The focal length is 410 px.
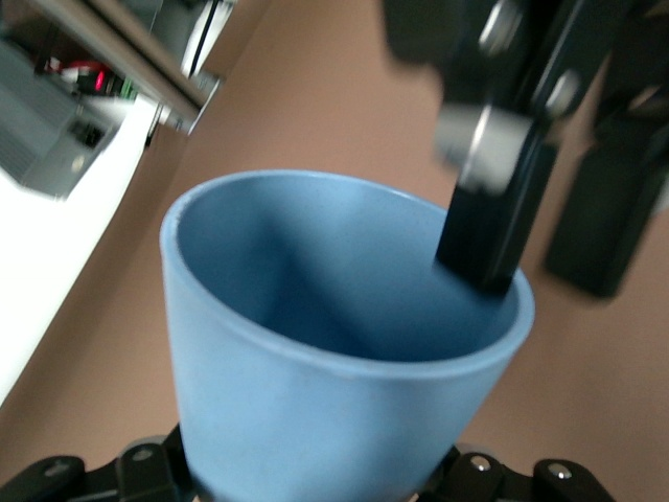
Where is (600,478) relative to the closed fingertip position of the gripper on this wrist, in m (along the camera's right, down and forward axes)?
(0.219, 0.115, 0.155)

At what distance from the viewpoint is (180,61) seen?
0.498 meters

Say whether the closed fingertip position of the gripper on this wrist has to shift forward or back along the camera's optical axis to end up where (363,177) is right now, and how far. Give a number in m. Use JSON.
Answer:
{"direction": "forward", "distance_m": 0.240}

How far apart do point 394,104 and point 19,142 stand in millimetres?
435

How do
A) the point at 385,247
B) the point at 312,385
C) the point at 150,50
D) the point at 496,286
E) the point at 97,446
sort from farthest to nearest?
the point at 97,446 → the point at 150,50 → the point at 385,247 → the point at 496,286 → the point at 312,385

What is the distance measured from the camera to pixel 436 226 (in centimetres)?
12.5

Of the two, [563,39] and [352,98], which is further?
[352,98]

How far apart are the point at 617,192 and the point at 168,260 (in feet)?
0.522

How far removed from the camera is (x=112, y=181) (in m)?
0.479

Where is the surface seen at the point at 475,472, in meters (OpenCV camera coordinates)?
(0.036, 0.057, 0.106)

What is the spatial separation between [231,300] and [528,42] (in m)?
0.105

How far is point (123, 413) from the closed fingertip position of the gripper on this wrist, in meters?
0.350

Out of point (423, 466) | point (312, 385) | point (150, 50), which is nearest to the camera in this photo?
point (312, 385)

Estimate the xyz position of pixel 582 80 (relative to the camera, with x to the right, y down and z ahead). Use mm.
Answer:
(63, -45, 103)

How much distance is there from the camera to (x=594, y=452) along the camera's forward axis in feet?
1.062

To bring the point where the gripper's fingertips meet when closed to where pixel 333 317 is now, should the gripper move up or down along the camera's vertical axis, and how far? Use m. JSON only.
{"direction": "up", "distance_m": 0.040}

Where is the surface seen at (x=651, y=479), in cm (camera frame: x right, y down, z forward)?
(24.3, 17.3, 31.2)

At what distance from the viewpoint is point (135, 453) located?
11.0 centimetres

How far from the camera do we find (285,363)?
0.065m

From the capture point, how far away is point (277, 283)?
133mm

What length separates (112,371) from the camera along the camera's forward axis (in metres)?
0.432

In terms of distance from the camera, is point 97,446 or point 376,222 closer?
point 376,222

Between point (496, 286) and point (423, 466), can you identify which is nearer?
point (423, 466)

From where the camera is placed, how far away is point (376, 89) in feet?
1.367

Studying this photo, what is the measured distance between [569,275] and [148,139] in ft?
1.526

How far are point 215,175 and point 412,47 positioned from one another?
367mm

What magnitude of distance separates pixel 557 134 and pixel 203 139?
1.376 feet
